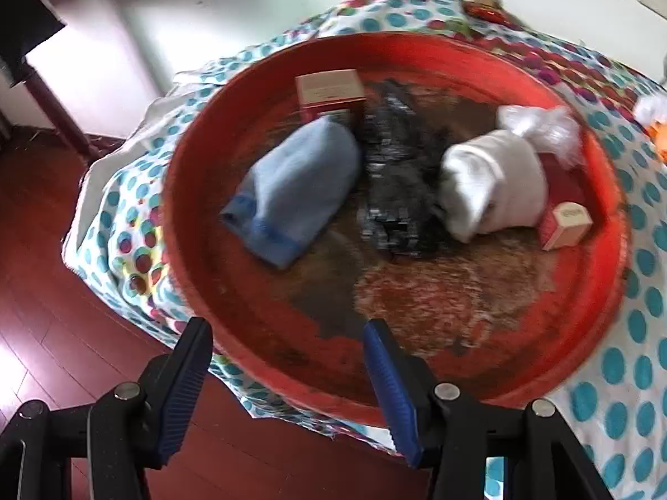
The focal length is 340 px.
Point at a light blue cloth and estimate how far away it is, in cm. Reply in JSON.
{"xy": [287, 198], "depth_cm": 20.6}
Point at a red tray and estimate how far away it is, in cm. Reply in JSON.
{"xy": [501, 316], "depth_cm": 16.7}
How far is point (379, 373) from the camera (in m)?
0.094
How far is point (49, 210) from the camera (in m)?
1.240
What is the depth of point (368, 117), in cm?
22.2
